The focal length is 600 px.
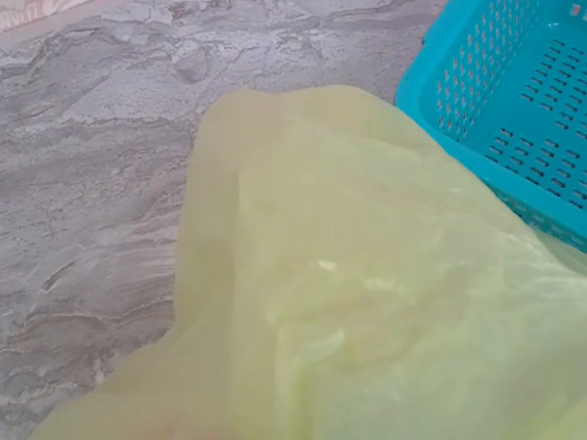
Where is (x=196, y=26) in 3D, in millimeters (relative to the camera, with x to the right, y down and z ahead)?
(-82, -155, 492)

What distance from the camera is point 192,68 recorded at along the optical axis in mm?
472

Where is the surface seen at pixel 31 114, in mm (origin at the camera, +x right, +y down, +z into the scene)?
(-202, -78, 458)

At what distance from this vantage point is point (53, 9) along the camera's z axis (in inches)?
20.62

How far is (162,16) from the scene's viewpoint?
19.64 inches

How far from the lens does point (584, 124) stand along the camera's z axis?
43.4 cm

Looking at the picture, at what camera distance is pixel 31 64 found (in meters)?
0.480

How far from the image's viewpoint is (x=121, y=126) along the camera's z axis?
0.449m

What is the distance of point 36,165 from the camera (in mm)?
437

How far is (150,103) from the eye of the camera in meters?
0.458

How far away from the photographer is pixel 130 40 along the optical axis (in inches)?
19.21

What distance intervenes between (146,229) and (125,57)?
0.497 ft

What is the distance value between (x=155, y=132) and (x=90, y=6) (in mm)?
147

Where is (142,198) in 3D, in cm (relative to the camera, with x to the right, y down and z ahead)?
(-10.6, -1.7, 42.2)
